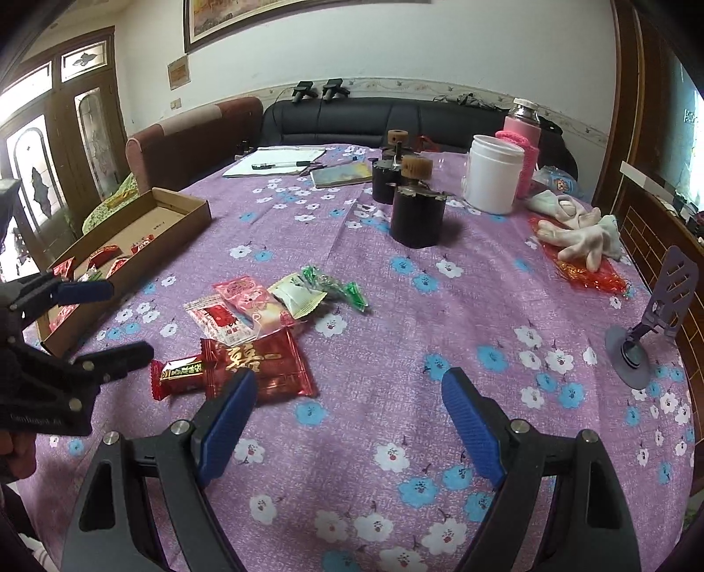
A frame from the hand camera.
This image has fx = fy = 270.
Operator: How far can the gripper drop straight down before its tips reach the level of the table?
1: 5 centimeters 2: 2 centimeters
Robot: 1
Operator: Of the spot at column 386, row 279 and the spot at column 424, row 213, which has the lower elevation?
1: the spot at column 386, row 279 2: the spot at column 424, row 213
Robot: 1
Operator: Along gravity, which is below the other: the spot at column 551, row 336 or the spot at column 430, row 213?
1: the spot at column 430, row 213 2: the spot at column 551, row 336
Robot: 2
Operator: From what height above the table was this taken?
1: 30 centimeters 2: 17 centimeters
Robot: 2
